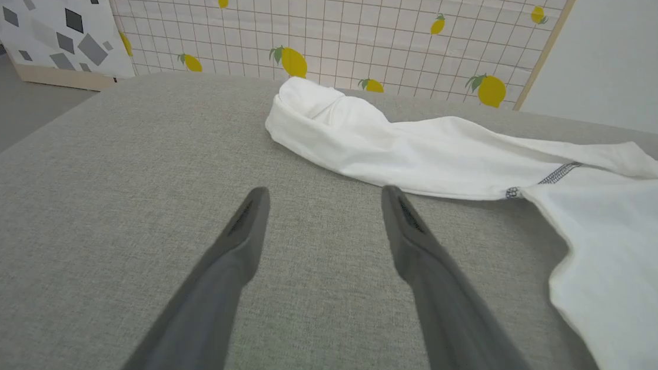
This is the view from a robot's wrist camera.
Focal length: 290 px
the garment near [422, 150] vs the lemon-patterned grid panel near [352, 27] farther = The lemon-patterned grid panel
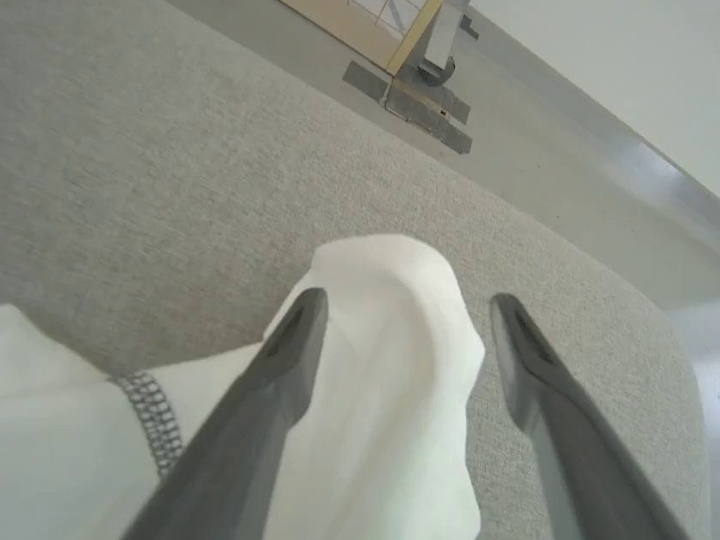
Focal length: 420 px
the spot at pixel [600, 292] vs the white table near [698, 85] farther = The white table near [698, 85]
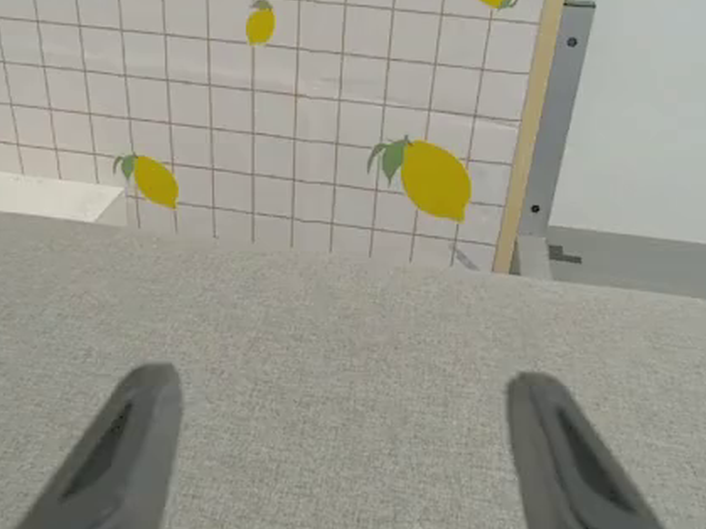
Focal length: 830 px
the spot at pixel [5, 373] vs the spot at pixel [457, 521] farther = The spot at pixel [5, 373]
